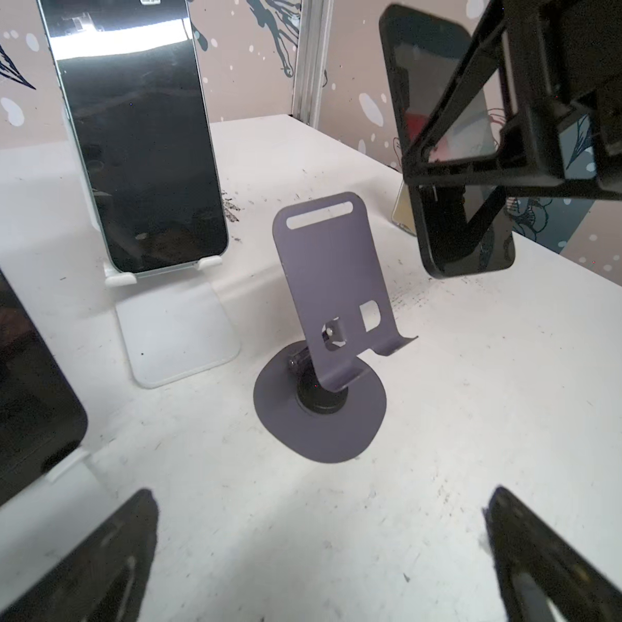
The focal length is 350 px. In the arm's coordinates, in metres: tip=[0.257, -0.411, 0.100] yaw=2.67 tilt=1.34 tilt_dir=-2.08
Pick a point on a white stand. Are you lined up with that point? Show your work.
White stand: at (180, 345)
Going straight down, the gripper lands at: (283, 599)
Gap right in the picture ~ -0.077 m
Gap up in the picture ~ 0.121 m
Picture right, in the arm's axes = (cos(yaw), sin(yaw)) = (cos(2.67), sin(2.67)) = (-0.891, 0.454)
Picture up, in the arm's axes = (-sin(yaw), cos(yaw)) = (-0.454, -0.891)
Move = gap right * picture right + gap up * picture up = -0.077 * (-0.891, 0.454) + 0.121 * (-0.454, -0.891) = (0.014, -0.143) m
Target = tip + move = (0.257, -0.411) + (0.014, -0.143) = (0.271, -0.554) m
Length of the move = sqrt(0.014**2 + (-0.143)**2) = 0.144 m
Lined up (within 0.02 m)? 0.144 >= 0.02, so no
